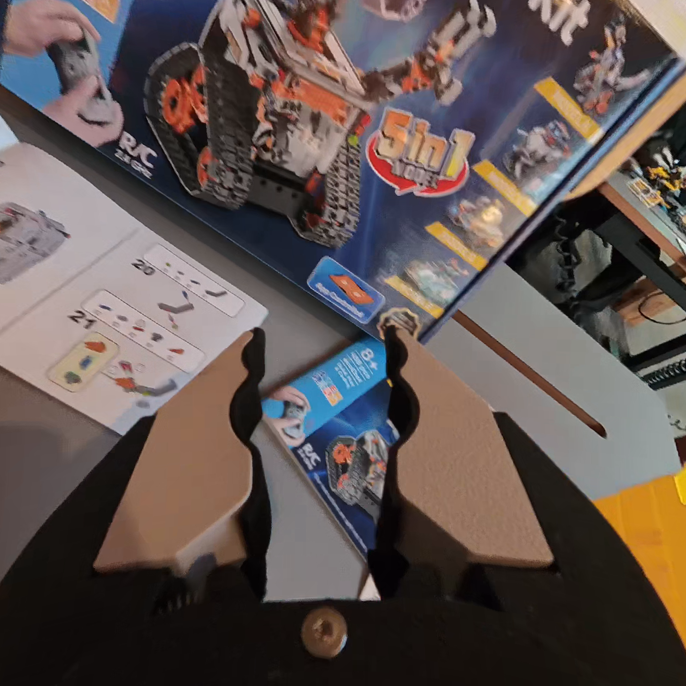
What distance is the yellow bin near (676, 575) from the camera at, in centimeters? Roughly is fine.
Answer:
24 centimeters.
What distance is the instruction booklet near (61, 263) from the camera at, in centimeters? Roughly is fine.
Answer:
21 centimeters.
What distance is the big toy box near (319, 79) from the camera at, in centimeters? Roughly is fine.
Answer:
22 centimeters.
What distance is the small blue leaflet near (329, 441) from the camera at, in centimeters? Roughly is fine.
Answer:
25 centimeters.
